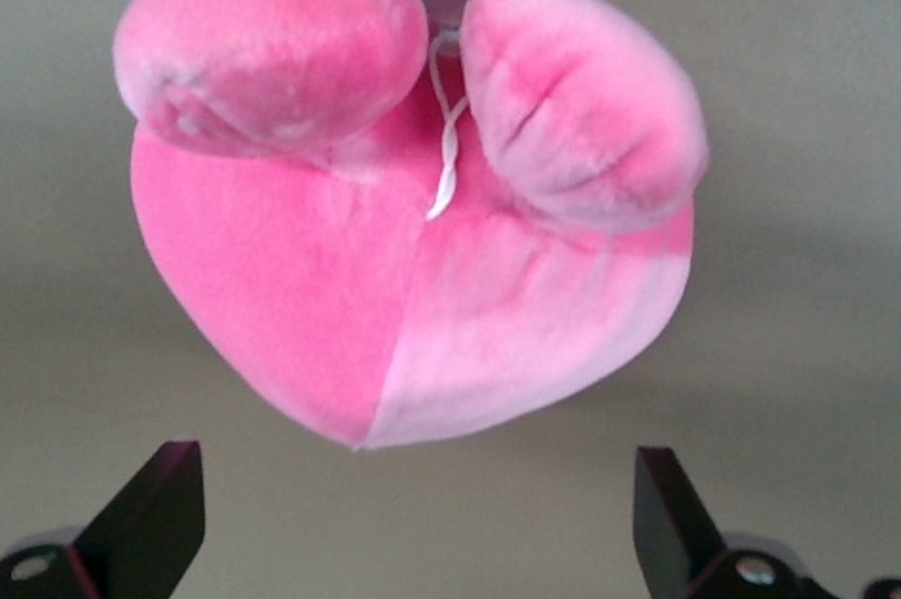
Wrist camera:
> To reach the toy located at 418,209, how far do I go left or right, up or down, forward or back? A rough figure will do.
0 centimetres to the left; 6 centimetres up; 1 centimetre forward.
